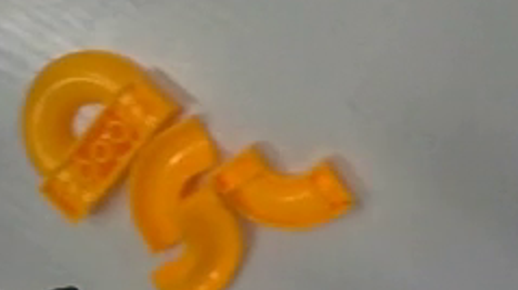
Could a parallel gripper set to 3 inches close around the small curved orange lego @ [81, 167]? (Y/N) Y
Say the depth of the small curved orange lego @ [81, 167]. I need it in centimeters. 25.5 centimeters
